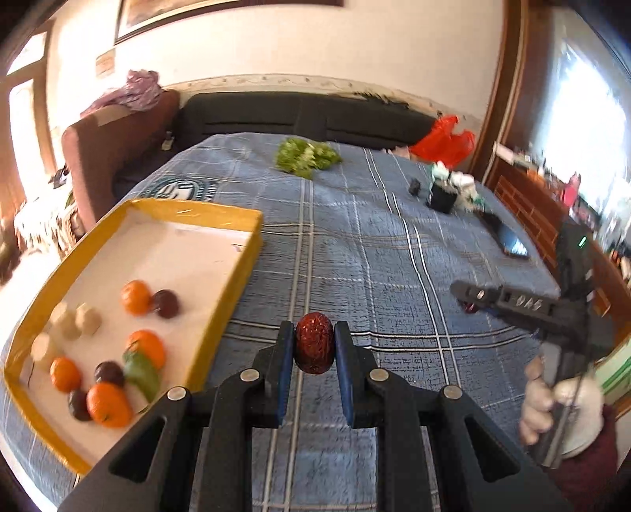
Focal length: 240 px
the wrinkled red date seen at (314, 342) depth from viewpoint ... 10.6 centimetres
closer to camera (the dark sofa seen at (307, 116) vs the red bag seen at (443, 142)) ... the red bag
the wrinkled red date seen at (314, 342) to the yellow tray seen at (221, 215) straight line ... 23.8 centimetres
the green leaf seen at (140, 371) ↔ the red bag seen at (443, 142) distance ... 132.5 centimetres
